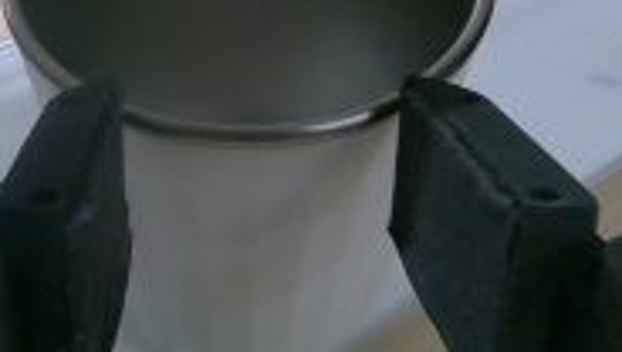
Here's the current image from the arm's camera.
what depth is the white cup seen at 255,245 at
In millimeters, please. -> 125
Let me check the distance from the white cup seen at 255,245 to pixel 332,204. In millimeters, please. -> 16
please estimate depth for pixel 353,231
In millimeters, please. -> 136
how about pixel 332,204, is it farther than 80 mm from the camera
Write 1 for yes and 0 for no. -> 1
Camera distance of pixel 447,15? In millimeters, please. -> 153
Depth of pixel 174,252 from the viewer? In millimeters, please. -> 133
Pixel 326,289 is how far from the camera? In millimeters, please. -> 156
